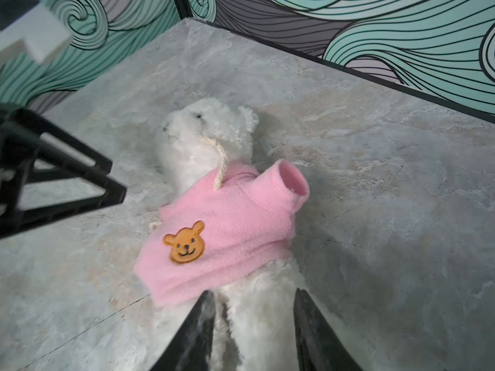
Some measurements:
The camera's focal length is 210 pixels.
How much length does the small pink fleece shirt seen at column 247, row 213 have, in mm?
close to 176 millimetres
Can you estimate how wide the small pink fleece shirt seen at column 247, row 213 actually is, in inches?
About 3.6 inches.
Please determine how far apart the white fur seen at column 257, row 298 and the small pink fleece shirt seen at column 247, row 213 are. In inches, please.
2.5 inches or so.
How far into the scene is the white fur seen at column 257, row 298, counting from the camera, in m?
0.149 metres from the camera.
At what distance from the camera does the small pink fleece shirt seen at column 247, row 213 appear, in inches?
It's roughly 7.2 inches from the lens.
